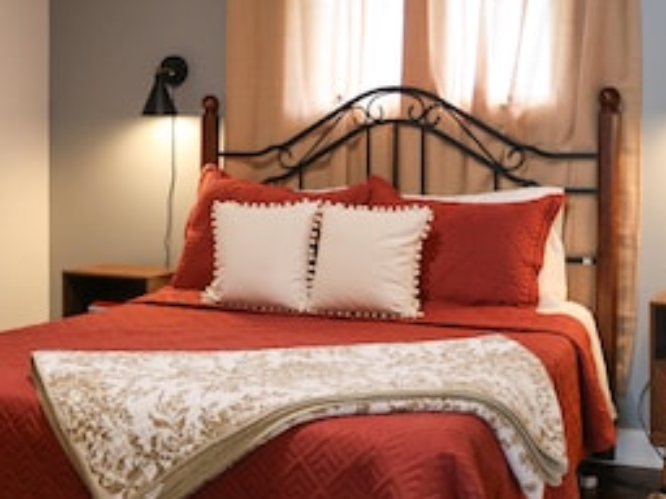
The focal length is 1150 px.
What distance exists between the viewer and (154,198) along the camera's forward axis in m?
4.99

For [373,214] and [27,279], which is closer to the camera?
[373,214]

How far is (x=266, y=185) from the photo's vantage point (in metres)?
4.38

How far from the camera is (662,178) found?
4127mm

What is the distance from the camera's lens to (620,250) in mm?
4140

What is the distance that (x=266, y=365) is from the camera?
9.05ft

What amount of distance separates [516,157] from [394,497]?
7.69 feet

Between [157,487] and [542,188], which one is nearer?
[157,487]

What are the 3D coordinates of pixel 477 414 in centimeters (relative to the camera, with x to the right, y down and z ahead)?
(30, 34, 245)

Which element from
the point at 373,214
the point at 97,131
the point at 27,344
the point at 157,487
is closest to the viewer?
the point at 157,487

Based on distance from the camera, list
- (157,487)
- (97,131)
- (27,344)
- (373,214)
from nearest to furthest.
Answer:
(157,487) → (27,344) → (373,214) → (97,131)

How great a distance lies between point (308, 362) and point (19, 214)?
2.62 metres

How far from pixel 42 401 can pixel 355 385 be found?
26.9 inches

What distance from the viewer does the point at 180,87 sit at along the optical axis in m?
4.91

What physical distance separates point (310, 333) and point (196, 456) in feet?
3.59

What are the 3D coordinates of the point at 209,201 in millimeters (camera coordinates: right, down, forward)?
(-459, -179, 4232)

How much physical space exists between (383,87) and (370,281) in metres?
1.12

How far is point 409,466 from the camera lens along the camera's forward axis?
2.18 m

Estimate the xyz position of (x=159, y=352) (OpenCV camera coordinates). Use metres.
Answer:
(-0.45, 0.27, 3.01)

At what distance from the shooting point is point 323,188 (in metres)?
4.58

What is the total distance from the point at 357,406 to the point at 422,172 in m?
2.14

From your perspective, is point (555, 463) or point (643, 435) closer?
point (555, 463)

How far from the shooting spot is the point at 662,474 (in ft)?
13.4
